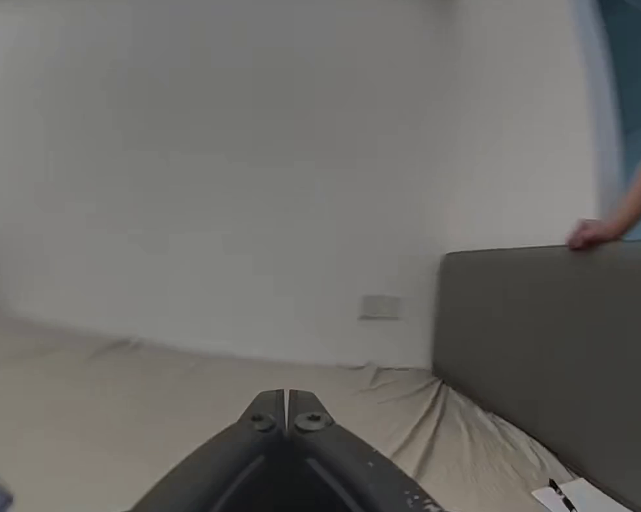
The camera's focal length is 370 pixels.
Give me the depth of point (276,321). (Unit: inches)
57.6 in

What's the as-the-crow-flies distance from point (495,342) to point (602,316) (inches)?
16.9 in

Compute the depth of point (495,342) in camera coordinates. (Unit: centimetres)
100.5 cm

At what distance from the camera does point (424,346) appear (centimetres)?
153.8 cm

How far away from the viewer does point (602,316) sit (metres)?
0.600 m

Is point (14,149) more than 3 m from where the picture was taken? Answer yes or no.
no

